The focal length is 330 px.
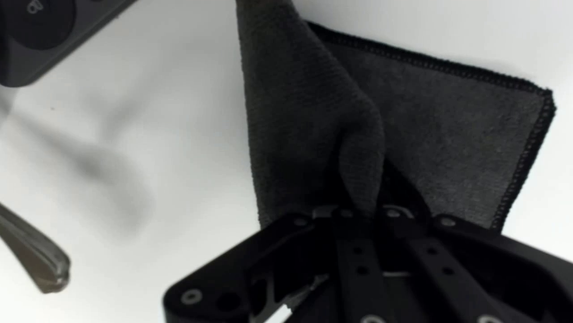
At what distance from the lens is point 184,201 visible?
0.601ft

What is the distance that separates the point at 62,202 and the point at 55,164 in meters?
0.022

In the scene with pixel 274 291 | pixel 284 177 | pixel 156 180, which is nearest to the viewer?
pixel 274 291

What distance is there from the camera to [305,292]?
12.0cm

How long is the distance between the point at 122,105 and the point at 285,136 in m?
0.089

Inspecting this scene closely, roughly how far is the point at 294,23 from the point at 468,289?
0.405 feet

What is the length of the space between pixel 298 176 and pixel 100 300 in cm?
14.4

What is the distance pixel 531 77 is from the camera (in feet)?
0.544

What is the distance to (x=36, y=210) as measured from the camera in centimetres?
18.6

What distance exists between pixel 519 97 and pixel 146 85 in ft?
0.629

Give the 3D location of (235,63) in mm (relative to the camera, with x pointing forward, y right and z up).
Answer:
(168, -28, 51)

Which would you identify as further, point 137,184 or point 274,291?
point 137,184

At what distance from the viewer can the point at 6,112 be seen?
176 mm

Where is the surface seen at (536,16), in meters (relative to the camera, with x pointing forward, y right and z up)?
(0.160, 0.121, 0.071)

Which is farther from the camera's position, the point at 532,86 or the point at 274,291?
the point at 532,86

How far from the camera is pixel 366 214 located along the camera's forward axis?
0.134 meters

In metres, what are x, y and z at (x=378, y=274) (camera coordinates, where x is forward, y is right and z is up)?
(0.087, 0.024, -0.030)

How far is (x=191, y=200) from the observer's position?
18.3cm

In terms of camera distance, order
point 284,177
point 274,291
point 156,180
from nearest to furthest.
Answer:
point 274,291 < point 284,177 < point 156,180

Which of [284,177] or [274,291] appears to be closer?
[274,291]

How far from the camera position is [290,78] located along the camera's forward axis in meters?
0.153

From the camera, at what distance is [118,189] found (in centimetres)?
18.2

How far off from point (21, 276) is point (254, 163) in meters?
0.158
